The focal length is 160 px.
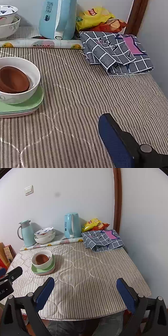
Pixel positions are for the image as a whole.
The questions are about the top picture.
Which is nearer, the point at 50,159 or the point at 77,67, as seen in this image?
the point at 50,159

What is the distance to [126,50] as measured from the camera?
61.1 centimetres

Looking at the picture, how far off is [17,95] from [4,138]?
0.10 m

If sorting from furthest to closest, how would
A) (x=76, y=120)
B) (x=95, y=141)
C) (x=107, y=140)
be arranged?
(x=76, y=120), (x=95, y=141), (x=107, y=140)

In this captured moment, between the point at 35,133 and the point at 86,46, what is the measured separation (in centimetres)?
35.6

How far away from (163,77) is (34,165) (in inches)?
25.88

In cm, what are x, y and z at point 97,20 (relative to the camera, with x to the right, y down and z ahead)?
(6.6, -26.2, 65.2)

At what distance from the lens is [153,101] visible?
1.689ft

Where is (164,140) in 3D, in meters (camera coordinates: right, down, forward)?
(0.237, 0.158, 0.407)

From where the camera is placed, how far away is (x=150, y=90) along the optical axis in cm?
55.2

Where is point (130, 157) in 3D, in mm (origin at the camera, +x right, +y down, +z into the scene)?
(27, 38, 79)

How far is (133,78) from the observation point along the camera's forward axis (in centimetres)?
57.8

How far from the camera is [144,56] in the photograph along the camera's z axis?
0.62 m

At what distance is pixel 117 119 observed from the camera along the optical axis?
1.359 ft

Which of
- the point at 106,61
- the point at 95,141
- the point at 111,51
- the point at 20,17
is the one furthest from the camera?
the point at 20,17

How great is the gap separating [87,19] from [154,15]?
0.35 m

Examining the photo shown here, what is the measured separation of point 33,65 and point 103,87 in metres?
0.22

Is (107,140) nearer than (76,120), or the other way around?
(107,140)

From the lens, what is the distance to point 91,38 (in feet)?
1.83

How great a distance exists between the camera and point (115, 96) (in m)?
0.48

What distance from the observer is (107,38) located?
600 millimetres

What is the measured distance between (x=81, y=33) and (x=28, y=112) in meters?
0.36

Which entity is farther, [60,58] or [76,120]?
[60,58]
